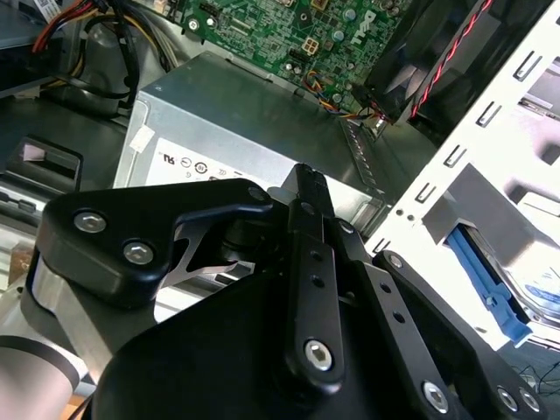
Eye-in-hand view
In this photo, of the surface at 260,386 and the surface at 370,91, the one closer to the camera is the surface at 260,386.
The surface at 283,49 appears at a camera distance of 11.1 inches.
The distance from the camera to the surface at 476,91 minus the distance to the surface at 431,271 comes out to -10.8 inches.
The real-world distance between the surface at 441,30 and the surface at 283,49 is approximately 5.6 inches.
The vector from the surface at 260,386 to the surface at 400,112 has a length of 5.7 inches.
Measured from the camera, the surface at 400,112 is 6.6 inches away.
